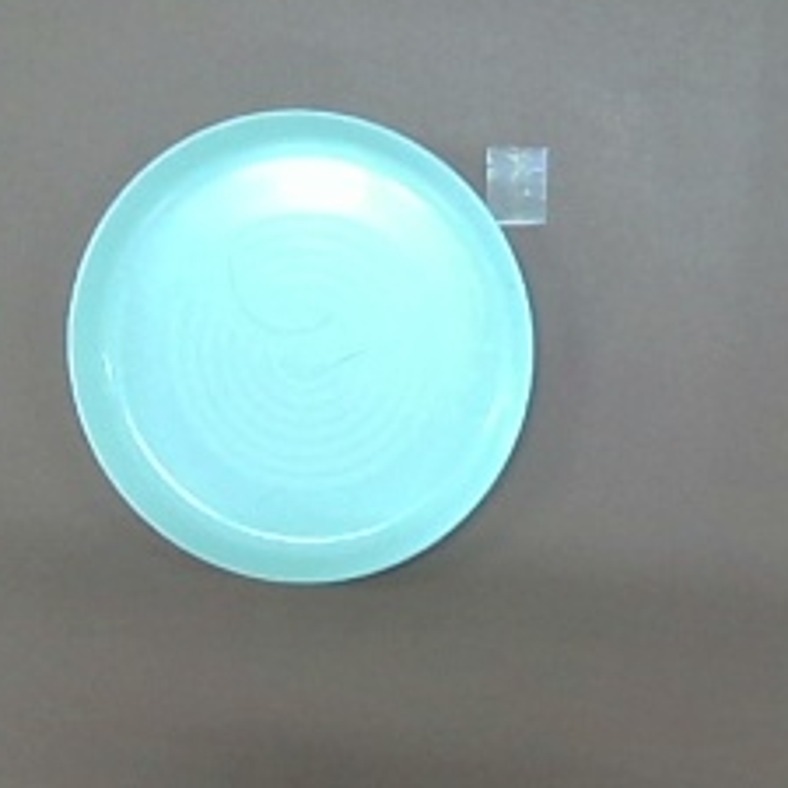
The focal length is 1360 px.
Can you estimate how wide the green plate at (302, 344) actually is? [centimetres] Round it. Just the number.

19

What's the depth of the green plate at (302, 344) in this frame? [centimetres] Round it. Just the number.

55

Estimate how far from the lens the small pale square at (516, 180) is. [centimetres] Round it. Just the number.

54

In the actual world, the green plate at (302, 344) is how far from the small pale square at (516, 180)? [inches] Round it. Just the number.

4

